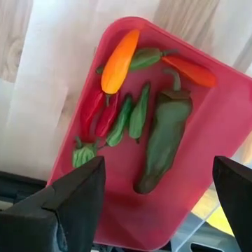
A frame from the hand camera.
The distance from the gripper fingertips to the red basket at pixel x=229, y=133 is what?
9.9 centimeters
